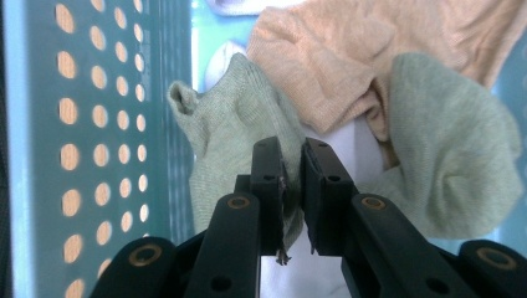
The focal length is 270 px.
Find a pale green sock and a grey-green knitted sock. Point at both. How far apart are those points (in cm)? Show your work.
Pale green sock: pixel (453, 185), depth ~ 12.2 cm
Grey-green knitted sock: pixel (228, 117), depth ~ 10.4 cm
Offset in the image plane ~ 10.4 cm
Depth offset = 12.2 - 10.4 = 1.8 cm
Straight-line distance = sqrt(offset in the image plane**2 + depth offset**2) = sqrt(10.4**2 + 1.8**2) = 10.6 cm
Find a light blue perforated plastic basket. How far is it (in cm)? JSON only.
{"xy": [97, 52], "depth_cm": 10.3}
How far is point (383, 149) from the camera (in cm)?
13.9
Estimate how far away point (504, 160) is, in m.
0.113
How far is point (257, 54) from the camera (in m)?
0.137
